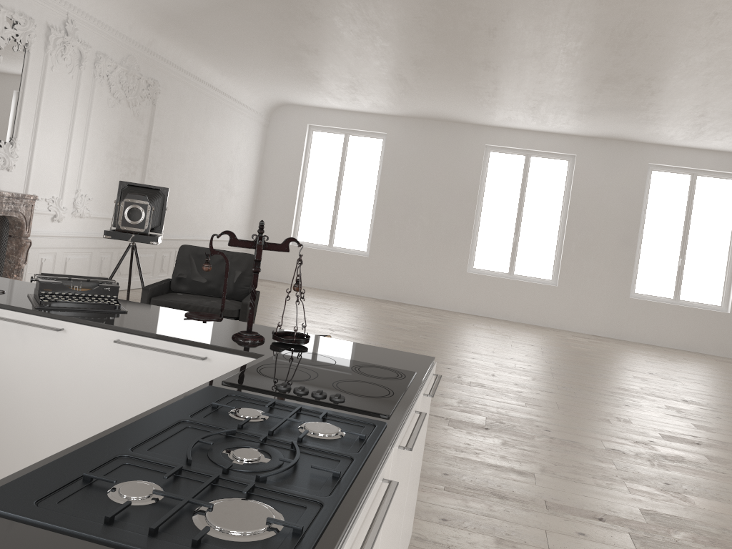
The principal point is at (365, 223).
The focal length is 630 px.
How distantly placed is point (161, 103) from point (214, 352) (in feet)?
26.0

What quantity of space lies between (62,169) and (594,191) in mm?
9423

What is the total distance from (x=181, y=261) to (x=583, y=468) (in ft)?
13.8

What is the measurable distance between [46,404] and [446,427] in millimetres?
3058

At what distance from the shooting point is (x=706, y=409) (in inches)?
268

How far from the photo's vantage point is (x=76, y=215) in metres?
7.91

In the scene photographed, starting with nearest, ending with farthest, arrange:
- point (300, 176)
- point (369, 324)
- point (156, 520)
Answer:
1. point (156, 520)
2. point (369, 324)
3. point (300, 176)

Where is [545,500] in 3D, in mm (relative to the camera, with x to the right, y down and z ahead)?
(1032, 1590, 3629)

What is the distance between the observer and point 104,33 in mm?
7949

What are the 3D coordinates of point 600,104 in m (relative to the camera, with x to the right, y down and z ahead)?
(3.62, -1.84, 9.75)

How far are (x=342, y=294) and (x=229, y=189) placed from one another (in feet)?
10.1

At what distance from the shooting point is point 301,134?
13.6 metres

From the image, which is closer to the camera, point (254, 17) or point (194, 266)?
point (194, 266)

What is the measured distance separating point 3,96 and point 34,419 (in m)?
5.20

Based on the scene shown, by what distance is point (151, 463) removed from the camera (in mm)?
1215

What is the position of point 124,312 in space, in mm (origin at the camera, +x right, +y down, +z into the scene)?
(-1046, 381, 2733)

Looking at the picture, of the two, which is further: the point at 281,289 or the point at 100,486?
the point at 281,289

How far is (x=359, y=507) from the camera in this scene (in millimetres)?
1214

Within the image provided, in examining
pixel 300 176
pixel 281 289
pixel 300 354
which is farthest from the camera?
pixel 300 176

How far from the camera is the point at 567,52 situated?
7.51 m

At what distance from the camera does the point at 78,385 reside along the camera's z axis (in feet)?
8.05

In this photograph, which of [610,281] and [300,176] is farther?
[300,176]

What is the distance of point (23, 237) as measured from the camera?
256 inches
